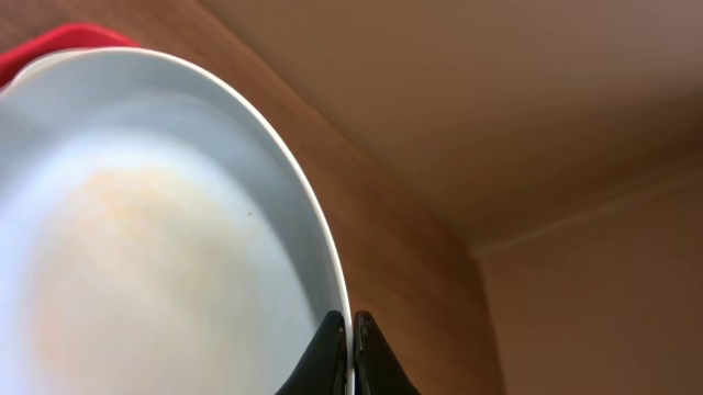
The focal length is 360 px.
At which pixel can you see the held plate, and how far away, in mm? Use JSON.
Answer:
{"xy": [142, 219], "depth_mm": 127}

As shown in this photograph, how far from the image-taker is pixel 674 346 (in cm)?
54.9

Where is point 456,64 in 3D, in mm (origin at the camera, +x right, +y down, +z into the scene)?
(164, -200, 538)

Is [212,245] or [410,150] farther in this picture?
[410,150]

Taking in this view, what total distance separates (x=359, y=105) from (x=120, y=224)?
516 millimetres

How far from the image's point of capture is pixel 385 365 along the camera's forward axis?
2.52 inches

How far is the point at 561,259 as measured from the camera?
2.364 ft

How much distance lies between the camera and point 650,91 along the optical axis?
547 millimetres

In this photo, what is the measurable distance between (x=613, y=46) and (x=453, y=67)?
0.728ft

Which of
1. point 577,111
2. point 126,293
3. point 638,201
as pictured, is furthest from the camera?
point 638,201

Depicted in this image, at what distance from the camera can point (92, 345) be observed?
12.3 centimetres

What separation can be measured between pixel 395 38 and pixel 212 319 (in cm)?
49.3

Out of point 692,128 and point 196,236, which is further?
point 692,128

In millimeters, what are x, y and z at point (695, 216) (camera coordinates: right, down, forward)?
(593, 35, 603)

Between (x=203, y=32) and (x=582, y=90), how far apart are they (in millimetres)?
570

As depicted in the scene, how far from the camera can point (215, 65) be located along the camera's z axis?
1.522 ft

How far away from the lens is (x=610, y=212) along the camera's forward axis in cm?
69.7

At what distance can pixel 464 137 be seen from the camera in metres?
0.638
